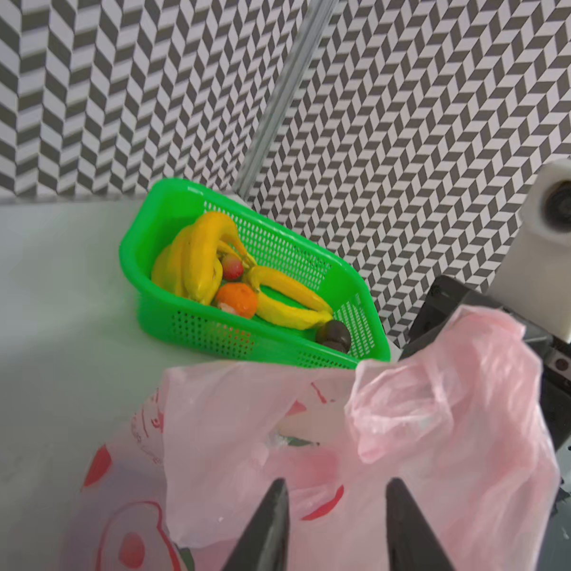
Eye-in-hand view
Prompt: Which side of the pink plastic bag @ (437,419) is the orange @ (237,300) on in the image, left or right?
Response: left

Prompt: Measured against the green basket @ (183,322), does the pink plastic bag @ (437,419) sit left or right in the frame?
Response: right

Prompt: Versus the green basket @ (183,322), is the pink plastic bag @ (437,419) closer or farther in camera depth?
Response: closer

Prompt: To put the green basket @ (183,322) at the pink plastic bag @ (437,419), which way in the frame must it move? Answer with up or down.
Response: down

Prompt: The orange @ (237,300) is fixed in place. Closer to the camera or farther from it: which way does the pink plastic bag @ (437,419) have to go to reach it?
Response: farther

Prompt: In the frame, which way do you look from the orange @ (237,300) to find the pink plastic bag @ (437,419): down or up?
Response: down

